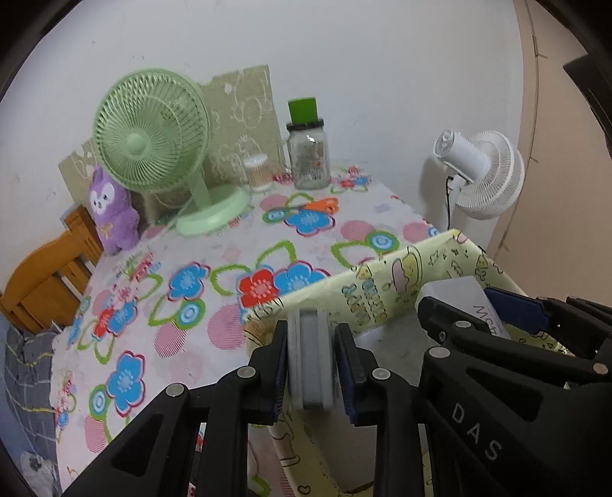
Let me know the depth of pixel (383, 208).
roughly 0.387 meters

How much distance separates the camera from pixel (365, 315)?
roughly 0.193 meters

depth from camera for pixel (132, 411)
roughly 0.181 meters

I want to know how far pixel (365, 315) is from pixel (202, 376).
roughly 0.182 meters

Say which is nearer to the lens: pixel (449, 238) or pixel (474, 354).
pixel (474, 354)

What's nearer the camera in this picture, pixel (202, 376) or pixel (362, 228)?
pixel (202, 376)

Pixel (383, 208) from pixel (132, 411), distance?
roughly 0.482 meters

